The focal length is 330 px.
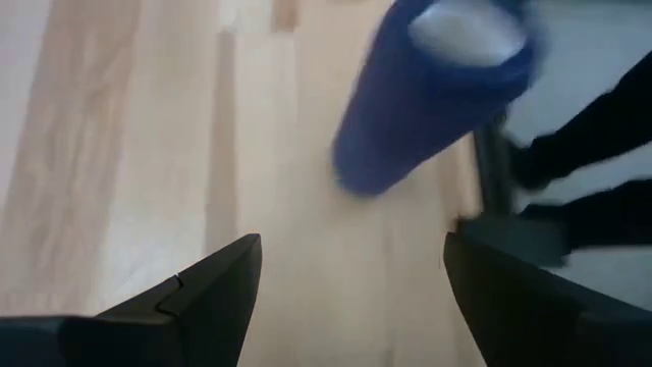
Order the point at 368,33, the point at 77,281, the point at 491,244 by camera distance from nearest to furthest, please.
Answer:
the point at 77,281 → the point at 491,244 → the point at 368,33

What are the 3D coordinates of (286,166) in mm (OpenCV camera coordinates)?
(-21, -10, 171)

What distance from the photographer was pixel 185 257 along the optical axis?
155 mm

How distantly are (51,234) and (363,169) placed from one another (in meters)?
0.146

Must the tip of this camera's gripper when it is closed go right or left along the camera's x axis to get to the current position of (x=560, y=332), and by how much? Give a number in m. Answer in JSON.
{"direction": "right", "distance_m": 0.033}

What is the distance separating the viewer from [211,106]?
175mm

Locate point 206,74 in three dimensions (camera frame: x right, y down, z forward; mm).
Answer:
(-66, -61, 179)

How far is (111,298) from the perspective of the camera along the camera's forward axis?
0.483ft

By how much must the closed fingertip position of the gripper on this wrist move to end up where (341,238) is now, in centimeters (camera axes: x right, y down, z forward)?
(-0.3, 0.7, 5.6)

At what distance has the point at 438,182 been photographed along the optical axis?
0.587ft

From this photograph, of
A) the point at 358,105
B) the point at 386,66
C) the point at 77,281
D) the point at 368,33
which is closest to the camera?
the point at 386,66

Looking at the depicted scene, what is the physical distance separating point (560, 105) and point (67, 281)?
27.9cm

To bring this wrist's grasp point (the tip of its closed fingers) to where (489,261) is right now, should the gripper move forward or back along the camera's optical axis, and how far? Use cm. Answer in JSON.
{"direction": "back", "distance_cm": 2.7}

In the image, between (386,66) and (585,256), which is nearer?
(386,66)

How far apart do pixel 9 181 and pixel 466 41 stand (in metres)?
0.201

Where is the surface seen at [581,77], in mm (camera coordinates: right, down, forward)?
(159, -68, 205)

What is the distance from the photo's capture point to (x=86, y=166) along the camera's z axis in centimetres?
16.0

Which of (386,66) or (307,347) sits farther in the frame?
(307,347)

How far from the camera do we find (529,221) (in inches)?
6.98

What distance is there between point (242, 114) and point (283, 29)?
5.9 cm

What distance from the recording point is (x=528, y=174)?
0.607ft

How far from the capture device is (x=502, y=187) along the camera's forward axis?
0.600 ft

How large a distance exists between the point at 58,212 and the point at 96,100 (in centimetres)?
5.9

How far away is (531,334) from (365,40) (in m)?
0.175

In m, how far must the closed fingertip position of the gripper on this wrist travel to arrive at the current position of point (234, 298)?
0.045

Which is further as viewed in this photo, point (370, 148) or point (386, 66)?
point (370, 148)

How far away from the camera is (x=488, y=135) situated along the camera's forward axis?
0.624 ft
